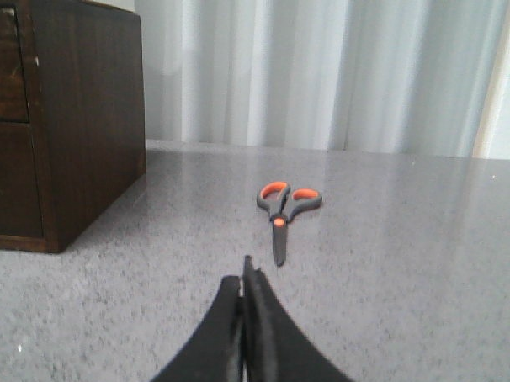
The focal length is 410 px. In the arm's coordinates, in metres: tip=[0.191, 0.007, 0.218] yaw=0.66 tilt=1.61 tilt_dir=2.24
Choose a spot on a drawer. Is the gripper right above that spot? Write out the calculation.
Drawer: at (3, 184)
Where the gripper would land: below the picture
Offset right in the picture ≈ -0.198 m
Offset up in the picture ≈ 0.226 m
Picture right, in the arm's axes = (cos(yaw), sin(yaw)) = (cos(0.66), sin(0.66)) = (0.790, 0.613)
Picture up, in the arm's axes = (-sin(yaw), cos(yaw)) = (-0.613, 0.790)
Move = offset right * picture right + offset up * picture up = -0.198 * (0.790, 0.613) + 0.226 * (-0.613, 0.790) = (-0.295, 0.057) m
Goal = tip + move = (0.191, 0.007) + (-0.295, 0.057) = (-0.104, 0.064) m
Distance to move = sqrt((-0.295)^2 + 0.057^2) = 0.300 m
Lined up (within 0.02 m)? 0.300 >= 0.02, so no
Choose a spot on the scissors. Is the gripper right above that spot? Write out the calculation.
Scissors: at (283, 208)
Where the gripper would land: below the picture
Offset right in the picture ≈ 0.047 m
Offset up in the picture ≈ 0.359 m
Picture right, in the arm's axes = (cos(yaw), sin(yaw)) = (cos(0.66), sin(0.66)) = (0.790, 0.613)
Picture up, in the arm's axes = (-sin(yaw), cos(yaw)) = (-0.613, 0.790)
Move = offset right * picture right + offset up * picture up = 0.047 * (0.790, 0.613) + 0.359 * (-0.613, 0.790) = (-0.183, 0.312) m
Goal = tip + move = (0.191, 0.007) + (-0.183, 0.312) = (0.008, 0.319) m
Distance to move = sqrt((-0.183)^2 + 0.312^2) = 0.362 m
Lined up (within 0.02 m)? 0.362 >= 0.02, so no
